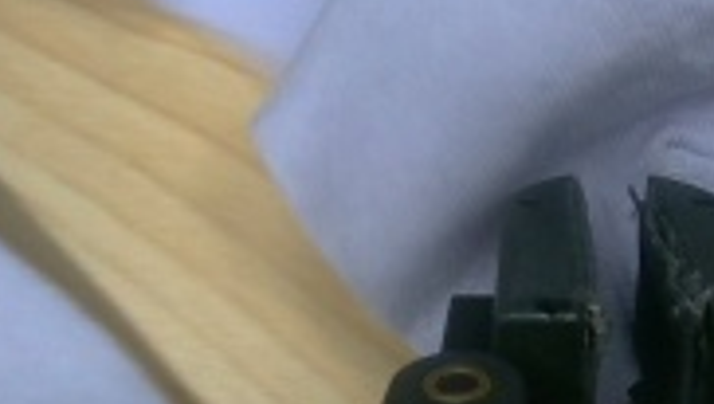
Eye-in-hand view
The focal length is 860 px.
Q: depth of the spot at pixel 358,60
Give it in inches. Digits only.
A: 4.1
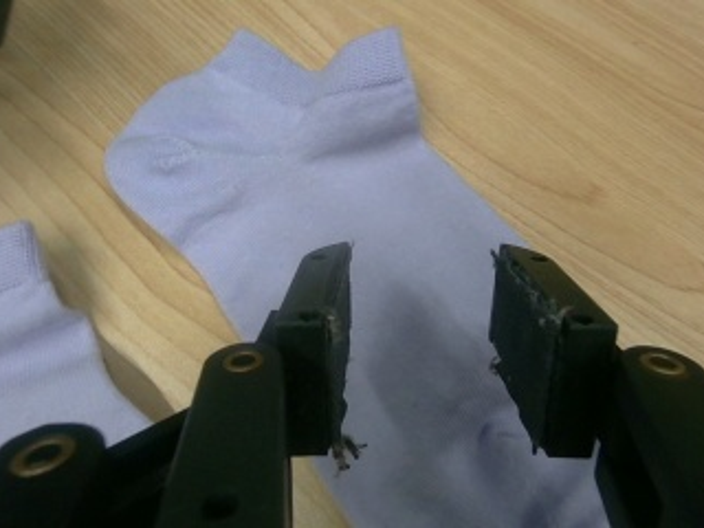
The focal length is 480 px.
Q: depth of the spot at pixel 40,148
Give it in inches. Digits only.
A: 6.3
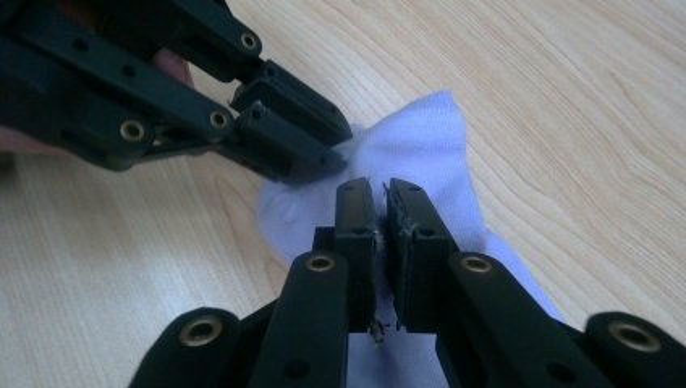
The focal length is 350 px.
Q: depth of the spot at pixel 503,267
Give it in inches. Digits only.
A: 2.7
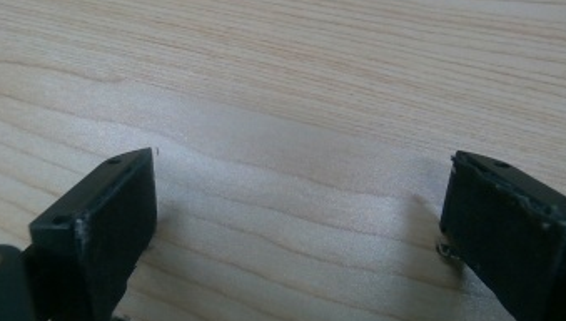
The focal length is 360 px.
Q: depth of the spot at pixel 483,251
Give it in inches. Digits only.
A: 3.1
